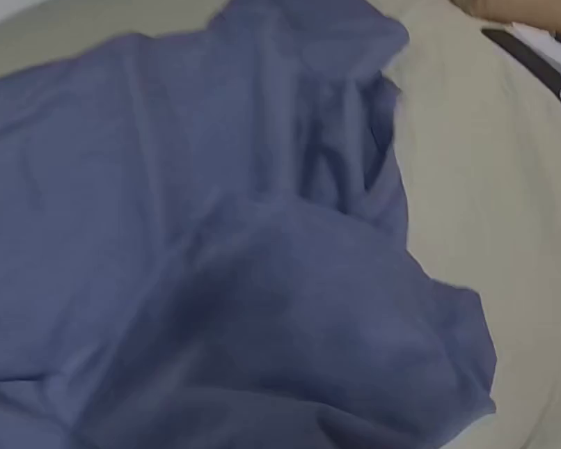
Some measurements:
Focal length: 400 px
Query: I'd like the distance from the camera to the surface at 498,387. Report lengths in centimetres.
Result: The surface at 498,387 sits about 15.2 cm away.
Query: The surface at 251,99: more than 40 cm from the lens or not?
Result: nope
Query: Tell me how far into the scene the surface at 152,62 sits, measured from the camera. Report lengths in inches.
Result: The camera is 14.9 in from the surface at 152,62.
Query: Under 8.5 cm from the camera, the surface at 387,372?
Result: nope
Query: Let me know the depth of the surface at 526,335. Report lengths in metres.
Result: Close to 0.167 m.
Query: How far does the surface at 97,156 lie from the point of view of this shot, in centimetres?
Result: The surface at 97,156 sits about 27.4 cm away.
